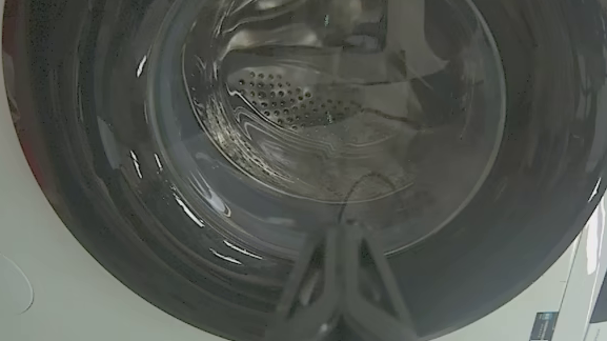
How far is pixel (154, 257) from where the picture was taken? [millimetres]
About 498 mm.

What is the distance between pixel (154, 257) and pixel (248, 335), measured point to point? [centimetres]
The distance is about 12.6 cm.

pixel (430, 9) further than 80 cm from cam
Nope.

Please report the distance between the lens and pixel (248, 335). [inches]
I'd say 20.9 in.

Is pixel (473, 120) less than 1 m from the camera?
Yep.

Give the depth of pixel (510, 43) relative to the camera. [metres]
Its depth is about 0.389 m.

